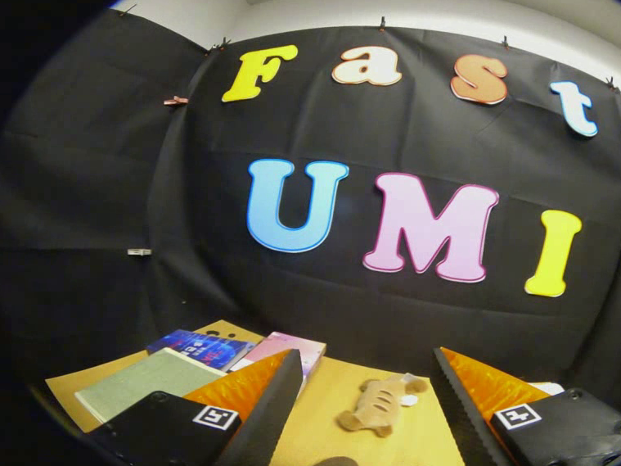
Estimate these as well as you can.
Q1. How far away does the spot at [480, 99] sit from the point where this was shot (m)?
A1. The camera is 0.629 m from the spot at [480, 99].

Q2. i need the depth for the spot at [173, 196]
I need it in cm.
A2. Its depth is about 115.7 cm.

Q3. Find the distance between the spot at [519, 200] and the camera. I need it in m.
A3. About 0.587 m from the camera.

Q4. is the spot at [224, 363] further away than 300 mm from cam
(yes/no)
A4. yes

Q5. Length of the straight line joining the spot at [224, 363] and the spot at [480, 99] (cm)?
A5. About 112.4 cm apart.

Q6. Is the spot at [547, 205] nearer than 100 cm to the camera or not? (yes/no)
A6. yes

